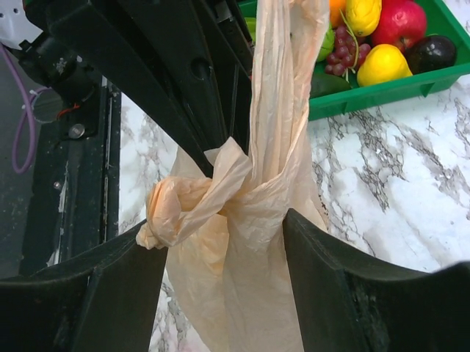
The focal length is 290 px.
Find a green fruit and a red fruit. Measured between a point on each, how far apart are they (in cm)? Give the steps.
Green fruit: pixel (325, 84), depth ~ 40.9 cm
Red fruit: pixel (402, 26), depth ~ 41.8 cm
Offset across the image ~ 14.7 cm
Depth offset = 41.8 - 40.9 = 0.9 cm
Straight-line distance = sqrt(offset across the image**2 + depth offset**2) = sqrt(14.7**2 + 0.9**2) = 14.7 cm
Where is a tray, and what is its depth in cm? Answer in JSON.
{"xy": [421, 84], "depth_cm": 41.1}
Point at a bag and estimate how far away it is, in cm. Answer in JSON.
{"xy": [189, 225], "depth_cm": 10.6}
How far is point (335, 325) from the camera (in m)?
0.072
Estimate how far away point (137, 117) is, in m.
0.508
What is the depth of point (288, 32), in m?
0.120
